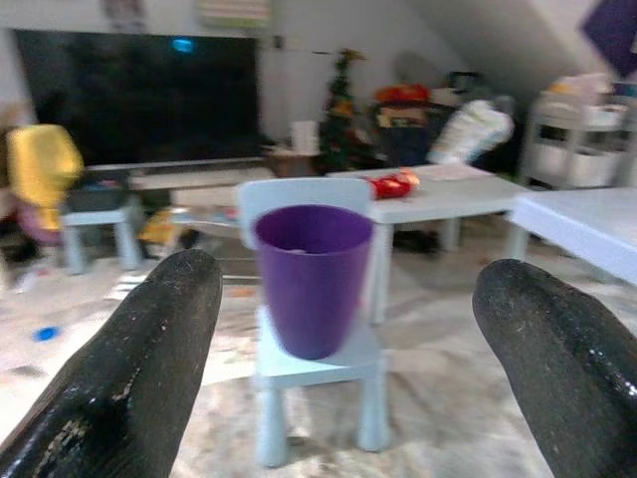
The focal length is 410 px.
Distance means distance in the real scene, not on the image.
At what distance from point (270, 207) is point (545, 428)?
1016mm

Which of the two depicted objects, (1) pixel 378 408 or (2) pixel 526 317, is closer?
(2) pixel 526 317

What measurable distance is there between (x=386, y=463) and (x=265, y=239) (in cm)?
64.6

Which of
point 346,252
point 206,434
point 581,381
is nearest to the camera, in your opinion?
point 581,381

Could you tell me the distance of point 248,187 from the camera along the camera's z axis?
1.04m

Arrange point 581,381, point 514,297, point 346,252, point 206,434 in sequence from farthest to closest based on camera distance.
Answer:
point 206,434 > point 346,252 > point 514,297 > point 581,381

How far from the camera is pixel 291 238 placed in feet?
3.35

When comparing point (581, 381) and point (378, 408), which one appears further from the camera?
point (378, 408)

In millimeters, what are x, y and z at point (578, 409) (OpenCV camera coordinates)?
(42, 28, 65)

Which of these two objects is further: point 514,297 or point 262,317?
point 262,317

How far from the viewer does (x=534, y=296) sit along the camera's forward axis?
0.08 meters

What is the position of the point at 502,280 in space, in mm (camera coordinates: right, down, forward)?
(42, 10, 92)

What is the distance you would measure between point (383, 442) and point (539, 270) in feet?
3.60

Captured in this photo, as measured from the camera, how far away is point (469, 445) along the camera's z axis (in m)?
1.07

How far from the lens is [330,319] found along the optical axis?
2.895 feet

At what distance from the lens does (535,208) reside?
24.53 inches

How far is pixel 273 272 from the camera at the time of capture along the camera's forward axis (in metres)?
0.86

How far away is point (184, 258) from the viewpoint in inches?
3.60

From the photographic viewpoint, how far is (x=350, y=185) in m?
1.09

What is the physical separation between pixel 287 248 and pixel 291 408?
492mm

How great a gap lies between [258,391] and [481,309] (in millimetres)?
1246

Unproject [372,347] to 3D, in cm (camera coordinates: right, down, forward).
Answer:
(12.8, 26.7, 99.1)

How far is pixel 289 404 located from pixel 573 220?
920 millimetres
